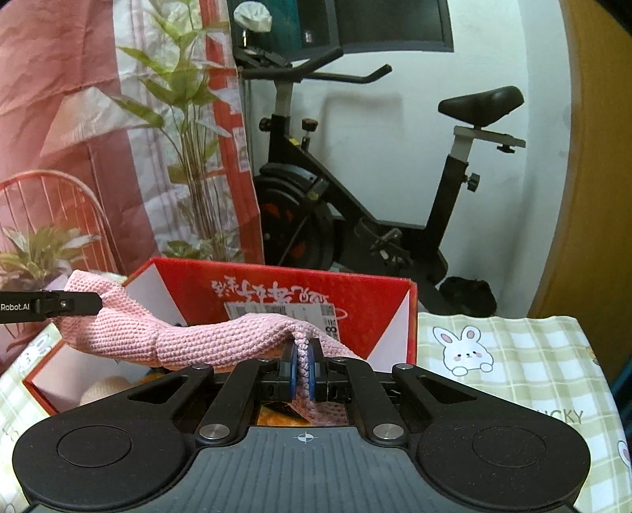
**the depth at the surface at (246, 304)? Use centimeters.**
32.3 centimeters.

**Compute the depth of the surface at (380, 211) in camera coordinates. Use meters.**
The depth is 1.178 meters.

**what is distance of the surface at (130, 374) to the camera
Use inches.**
11.2 inches from the camera.

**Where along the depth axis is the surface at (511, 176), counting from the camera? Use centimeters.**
Somewhere near 81.9 centimeters.

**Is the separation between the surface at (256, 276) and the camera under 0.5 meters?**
Yes

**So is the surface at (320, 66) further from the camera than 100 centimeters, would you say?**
No

